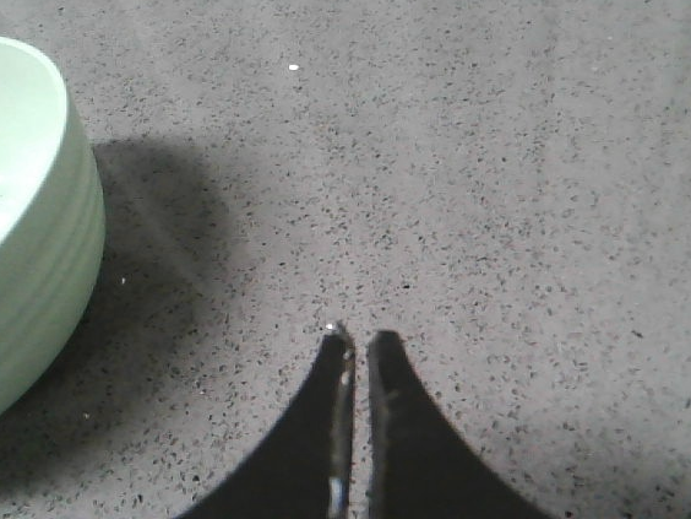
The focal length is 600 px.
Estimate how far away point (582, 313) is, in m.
0.231
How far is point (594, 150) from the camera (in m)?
0.285
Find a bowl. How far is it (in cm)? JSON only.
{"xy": [39, 304], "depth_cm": 19.8}
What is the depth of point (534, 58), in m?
0.338
